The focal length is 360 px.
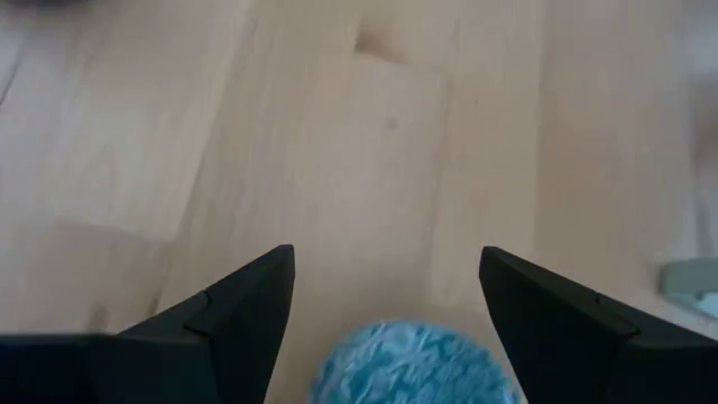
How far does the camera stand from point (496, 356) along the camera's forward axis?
0.144 metres

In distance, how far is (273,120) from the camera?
0.475ft

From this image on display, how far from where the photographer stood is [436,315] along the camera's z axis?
14.2 centimetres

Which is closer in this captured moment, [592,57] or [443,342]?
[443,342]

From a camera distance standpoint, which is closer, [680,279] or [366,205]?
[366,205]

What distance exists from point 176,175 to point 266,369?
0.267ft

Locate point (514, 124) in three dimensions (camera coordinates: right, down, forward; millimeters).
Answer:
(74, -36, 172)

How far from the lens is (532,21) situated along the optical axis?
7.44 inches

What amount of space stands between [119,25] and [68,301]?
0.337ft

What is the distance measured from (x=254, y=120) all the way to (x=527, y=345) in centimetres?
11.9

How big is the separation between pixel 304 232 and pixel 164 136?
0.063m

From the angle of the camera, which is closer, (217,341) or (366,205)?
(217,341)

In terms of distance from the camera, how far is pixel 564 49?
190 millimetres

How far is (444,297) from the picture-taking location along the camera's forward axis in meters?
0.145

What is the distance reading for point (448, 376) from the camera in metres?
0.103

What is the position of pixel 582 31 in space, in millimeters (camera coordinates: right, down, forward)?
(122, -91, 196)

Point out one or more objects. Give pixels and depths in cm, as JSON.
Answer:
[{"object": "small blue speckled ball", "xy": [410, 365], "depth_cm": 10.2}]

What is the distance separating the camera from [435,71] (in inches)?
6.61
